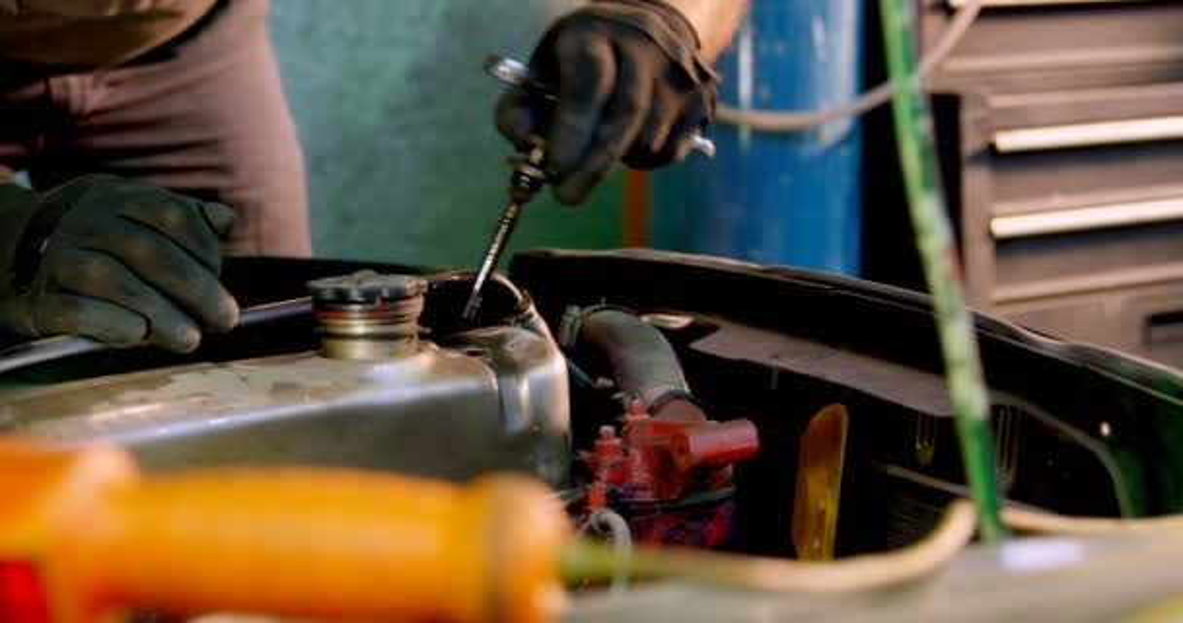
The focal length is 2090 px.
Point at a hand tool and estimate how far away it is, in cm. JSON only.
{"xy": [528, 174], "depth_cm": 129.9}
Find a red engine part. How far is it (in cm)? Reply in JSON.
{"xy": [670, 474], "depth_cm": 114.5}
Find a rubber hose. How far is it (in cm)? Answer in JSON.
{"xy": [631, 355], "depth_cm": 124.9}
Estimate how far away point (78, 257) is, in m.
1.220
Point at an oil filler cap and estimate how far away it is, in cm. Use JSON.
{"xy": [366, 289], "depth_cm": 112.9}
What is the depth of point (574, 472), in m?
1.180
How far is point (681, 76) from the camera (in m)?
1.380
